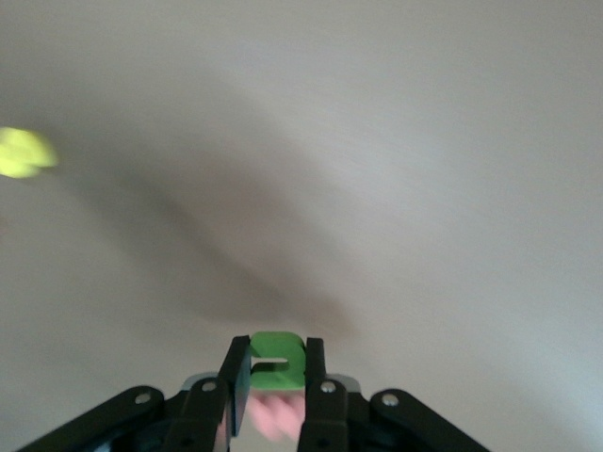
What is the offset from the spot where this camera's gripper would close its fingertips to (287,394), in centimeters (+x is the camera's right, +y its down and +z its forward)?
(0.1, 4.0, 5.3)

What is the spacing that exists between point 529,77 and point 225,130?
0.530 ft

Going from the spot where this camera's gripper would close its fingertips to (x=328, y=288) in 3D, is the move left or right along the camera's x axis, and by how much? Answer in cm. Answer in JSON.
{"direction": "right", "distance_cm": 2.5}

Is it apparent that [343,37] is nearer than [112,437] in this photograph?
No

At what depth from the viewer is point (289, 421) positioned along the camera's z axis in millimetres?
212

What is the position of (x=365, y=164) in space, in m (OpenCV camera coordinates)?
(0.033, -0.034, 0.194)

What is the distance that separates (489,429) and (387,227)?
151 millimetres

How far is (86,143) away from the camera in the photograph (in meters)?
0.185

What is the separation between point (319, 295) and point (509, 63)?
15.9 centimetres

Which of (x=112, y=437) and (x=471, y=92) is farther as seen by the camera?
(x=471, y=92)

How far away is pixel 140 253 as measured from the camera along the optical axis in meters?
0.197

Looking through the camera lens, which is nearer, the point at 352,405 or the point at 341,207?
the point at 352,405

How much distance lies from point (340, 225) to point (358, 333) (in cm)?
6.6

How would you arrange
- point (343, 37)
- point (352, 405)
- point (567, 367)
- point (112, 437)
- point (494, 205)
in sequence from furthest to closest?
1. point (567, 367)
2. point (494, 205)
3. point (343, 37)
4. point (352, 405)
5. point (112, 437)

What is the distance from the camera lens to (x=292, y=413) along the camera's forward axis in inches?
8.34

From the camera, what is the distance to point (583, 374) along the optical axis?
0.226m

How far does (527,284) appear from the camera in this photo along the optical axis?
212mm

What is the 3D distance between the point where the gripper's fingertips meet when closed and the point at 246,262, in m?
0.059

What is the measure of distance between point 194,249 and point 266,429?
0.115m

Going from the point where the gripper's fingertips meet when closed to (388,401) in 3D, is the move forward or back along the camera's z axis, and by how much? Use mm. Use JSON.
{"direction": "back", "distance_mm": 56}

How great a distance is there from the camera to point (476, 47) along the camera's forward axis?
0.610ft

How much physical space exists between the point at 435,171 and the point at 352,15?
0.090m

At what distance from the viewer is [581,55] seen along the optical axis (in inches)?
7.45

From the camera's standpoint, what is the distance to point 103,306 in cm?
20.2

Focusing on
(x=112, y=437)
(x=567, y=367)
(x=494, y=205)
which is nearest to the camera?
(x=112, y=437)

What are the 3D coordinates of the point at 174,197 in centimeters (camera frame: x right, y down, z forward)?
(-6.8, -1.6, 19.2)

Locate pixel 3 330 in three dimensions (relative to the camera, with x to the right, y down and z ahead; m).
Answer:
(-0.168, 0.058, 0.202)
